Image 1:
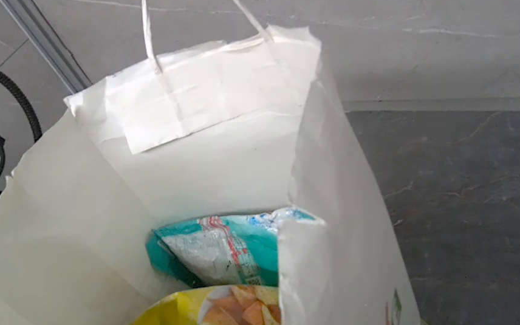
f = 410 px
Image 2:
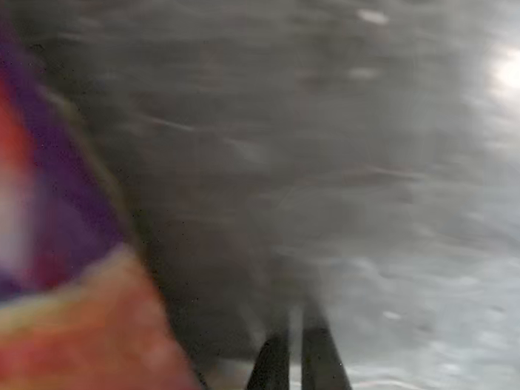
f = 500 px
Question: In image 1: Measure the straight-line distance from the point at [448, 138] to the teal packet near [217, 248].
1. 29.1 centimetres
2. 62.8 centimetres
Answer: 1

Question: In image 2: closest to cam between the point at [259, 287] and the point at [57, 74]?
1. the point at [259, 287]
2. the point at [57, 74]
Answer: 2

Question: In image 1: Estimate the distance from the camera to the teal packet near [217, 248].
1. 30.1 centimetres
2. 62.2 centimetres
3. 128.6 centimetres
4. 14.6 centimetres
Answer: 1

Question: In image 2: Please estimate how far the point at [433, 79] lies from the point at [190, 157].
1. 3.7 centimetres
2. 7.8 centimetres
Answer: 1

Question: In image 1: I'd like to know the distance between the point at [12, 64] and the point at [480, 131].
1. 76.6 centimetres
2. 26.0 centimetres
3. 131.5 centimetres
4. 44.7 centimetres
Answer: 1

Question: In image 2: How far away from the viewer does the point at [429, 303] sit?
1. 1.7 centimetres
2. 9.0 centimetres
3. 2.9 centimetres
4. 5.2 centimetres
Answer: 2

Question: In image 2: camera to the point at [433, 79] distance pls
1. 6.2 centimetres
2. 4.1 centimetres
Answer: 1

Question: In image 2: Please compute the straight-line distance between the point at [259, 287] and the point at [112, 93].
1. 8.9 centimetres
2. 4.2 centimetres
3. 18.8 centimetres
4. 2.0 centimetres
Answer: 2

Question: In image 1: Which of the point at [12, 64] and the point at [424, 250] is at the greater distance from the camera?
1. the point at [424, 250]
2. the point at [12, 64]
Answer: 2

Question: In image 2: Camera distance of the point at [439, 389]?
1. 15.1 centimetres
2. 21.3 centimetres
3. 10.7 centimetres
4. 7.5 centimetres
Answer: 3

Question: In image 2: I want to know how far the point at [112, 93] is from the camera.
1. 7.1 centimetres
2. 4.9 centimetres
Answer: 1

